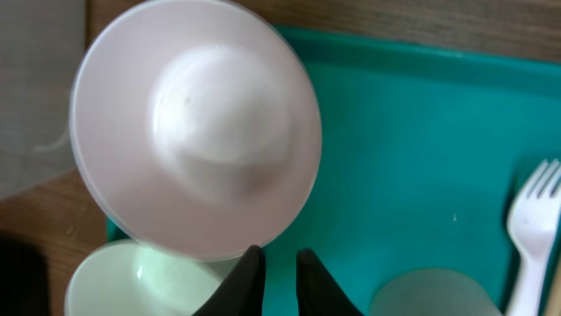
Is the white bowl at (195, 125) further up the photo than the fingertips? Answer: yes
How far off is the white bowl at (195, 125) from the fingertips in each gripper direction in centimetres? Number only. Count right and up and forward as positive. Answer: -5.2, 1.3, 9.6
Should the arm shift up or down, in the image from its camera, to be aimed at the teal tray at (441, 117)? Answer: up
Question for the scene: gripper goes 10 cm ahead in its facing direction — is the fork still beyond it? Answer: no
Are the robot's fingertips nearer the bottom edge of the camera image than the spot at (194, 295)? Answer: no
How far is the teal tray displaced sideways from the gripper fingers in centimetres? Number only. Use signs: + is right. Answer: 8.9
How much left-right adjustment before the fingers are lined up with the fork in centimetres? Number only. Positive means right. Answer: 13.9
